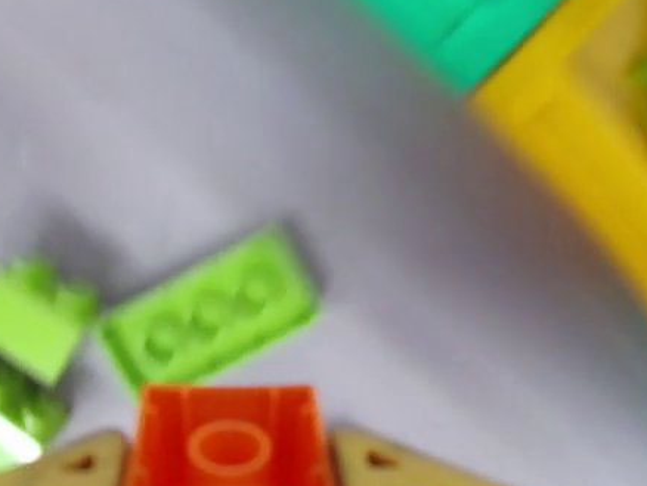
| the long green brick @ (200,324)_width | 1.3 inches |
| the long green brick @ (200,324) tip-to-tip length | 2.6 inches |
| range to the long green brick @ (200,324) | 7.3 inches |
